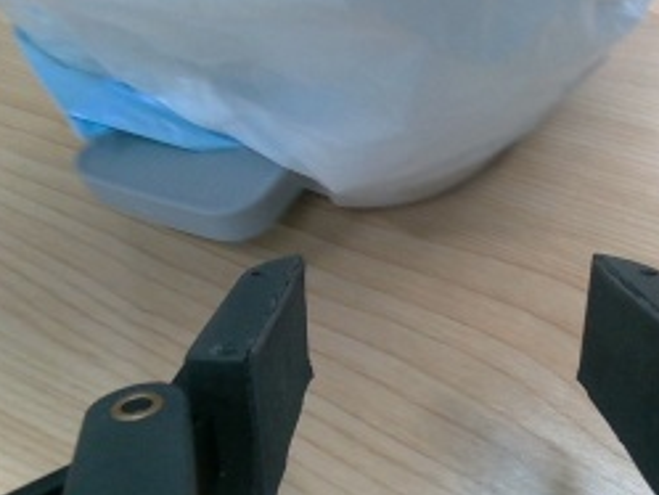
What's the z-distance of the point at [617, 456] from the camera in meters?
0.120

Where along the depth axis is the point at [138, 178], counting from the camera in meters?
0.169

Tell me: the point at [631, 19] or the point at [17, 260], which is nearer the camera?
point at [631, 19]

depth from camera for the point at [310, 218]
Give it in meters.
0.188

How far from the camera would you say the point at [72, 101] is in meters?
0.177

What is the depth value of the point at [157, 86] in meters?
0.162

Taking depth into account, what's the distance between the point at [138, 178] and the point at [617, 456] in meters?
0.143

